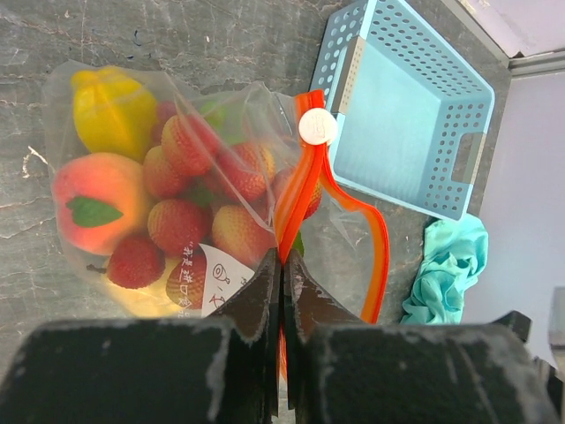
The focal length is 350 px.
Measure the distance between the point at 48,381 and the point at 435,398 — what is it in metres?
0.034

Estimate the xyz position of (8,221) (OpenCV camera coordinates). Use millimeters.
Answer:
(-222, 8, 271)

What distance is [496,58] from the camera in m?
0.670

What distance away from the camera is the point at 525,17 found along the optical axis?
61.1cm

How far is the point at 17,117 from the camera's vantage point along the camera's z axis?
0.265 m

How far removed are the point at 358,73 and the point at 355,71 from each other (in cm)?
12.5

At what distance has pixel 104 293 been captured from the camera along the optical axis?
1.049 ft

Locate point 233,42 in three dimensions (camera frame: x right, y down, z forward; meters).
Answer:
(-0.057, -0.175, 0.356)

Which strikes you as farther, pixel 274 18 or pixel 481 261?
pixel 481 261

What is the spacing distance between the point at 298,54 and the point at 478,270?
55.1 cm

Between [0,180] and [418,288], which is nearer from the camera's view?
[0,180]

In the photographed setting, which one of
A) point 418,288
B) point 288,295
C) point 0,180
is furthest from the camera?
point 418,288

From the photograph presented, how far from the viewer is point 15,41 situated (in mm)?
258

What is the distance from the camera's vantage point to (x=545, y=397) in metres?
0.030

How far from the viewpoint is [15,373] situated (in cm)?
3.1

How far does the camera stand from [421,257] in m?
0.617

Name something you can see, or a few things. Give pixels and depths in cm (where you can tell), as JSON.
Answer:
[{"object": "red-orange zipper", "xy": [300, 177]}, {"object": "basket", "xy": [415, 116], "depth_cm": 54.2}, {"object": "white slider", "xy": [317, 128], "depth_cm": 13.0}]

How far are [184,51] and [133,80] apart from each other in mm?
64
